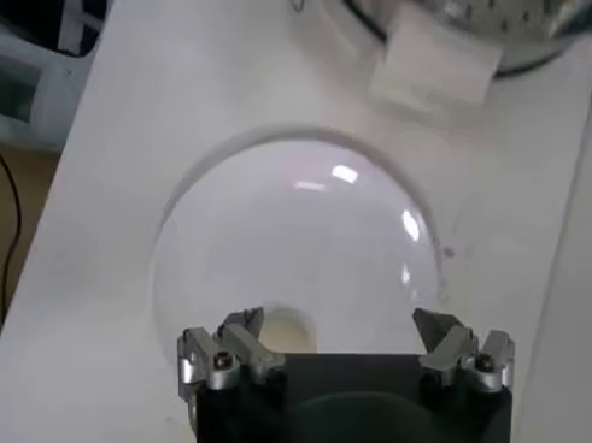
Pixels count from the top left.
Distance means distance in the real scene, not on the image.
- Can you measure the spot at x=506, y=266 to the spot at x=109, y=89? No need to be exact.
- 50 centimetres
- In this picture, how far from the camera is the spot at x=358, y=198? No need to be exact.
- 45 centimetres
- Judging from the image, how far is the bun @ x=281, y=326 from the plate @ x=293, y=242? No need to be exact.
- 9 centimetres
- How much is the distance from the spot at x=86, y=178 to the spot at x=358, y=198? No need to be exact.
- 29 centimetres
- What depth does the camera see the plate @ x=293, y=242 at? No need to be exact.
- 45 centimetres
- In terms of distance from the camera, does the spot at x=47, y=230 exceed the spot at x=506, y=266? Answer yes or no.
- no
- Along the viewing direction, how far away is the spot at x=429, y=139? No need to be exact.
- 48 centimetres
